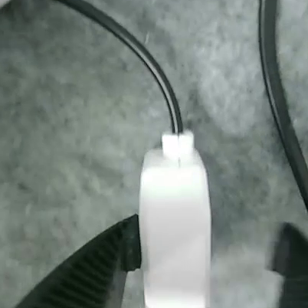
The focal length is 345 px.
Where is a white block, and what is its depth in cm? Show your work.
Position in the image: (176, 234)
Edges: (140, 224), (211, 222)
Size in the image = √((211 - 140)² + (224 - 222)²) = 71 px
Actual size ≈ 2.1 cm
Depth = focal length · actual size / size in the image = 345 · 2.1 / 71 = 10.2 cm
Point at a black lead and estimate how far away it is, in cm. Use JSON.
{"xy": [146, 61], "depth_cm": 10.1}
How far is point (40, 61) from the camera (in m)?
0.108
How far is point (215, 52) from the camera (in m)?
0.106
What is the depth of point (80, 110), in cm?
11.3
